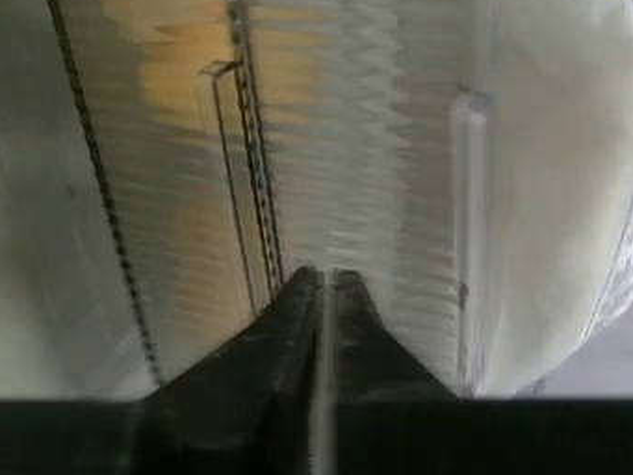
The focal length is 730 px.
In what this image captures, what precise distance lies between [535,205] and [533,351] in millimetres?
43

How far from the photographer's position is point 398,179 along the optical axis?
0.158 metres

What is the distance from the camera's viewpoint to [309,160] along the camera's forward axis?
0.543ft

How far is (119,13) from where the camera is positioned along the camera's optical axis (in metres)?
0.167

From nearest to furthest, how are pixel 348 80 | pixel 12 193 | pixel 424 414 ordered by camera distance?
1. pixel 424 414
2. pixel 348 80
3. pixel 12 193

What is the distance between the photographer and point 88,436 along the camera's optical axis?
0.034 meters

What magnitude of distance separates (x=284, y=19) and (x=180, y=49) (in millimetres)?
29

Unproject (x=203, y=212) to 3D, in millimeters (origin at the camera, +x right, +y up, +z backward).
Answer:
(-29, 7, -190)

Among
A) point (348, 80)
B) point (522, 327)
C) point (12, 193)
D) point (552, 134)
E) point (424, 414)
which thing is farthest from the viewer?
point (12, 193)

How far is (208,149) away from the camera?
177mm

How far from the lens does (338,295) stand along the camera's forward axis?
124mm

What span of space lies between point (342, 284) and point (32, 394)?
174mm

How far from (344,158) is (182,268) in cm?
6.7

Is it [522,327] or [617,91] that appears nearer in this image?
[617,91]

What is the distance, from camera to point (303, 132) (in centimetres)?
16.2

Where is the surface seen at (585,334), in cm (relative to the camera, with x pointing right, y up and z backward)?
(7.4, -2.7, -19.7)

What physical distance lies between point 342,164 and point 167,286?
0.253ft

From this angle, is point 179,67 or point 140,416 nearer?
point 140,416

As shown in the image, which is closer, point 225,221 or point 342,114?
point 342,114

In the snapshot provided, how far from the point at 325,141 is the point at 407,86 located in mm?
24

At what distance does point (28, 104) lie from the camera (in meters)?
0.238

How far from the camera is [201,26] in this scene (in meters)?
0.158

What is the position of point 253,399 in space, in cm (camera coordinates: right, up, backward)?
(-0.7, -1.8, -8.1)
